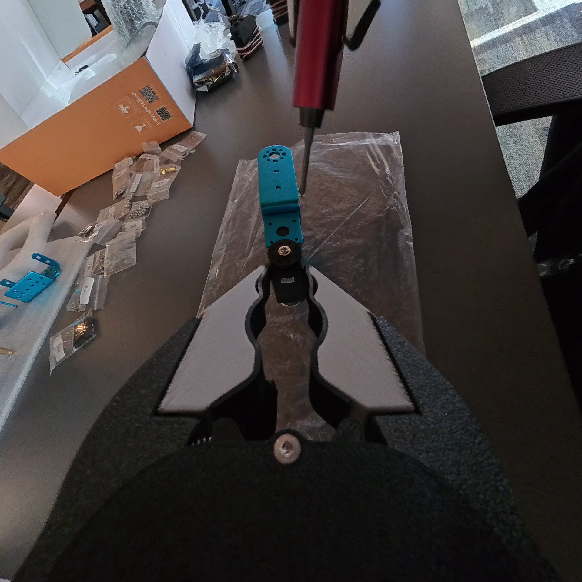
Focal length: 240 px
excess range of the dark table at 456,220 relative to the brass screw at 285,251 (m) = 0.035
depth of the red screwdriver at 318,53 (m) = 0.097
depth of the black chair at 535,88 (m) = 0.290
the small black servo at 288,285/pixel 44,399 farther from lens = pixel 44,399
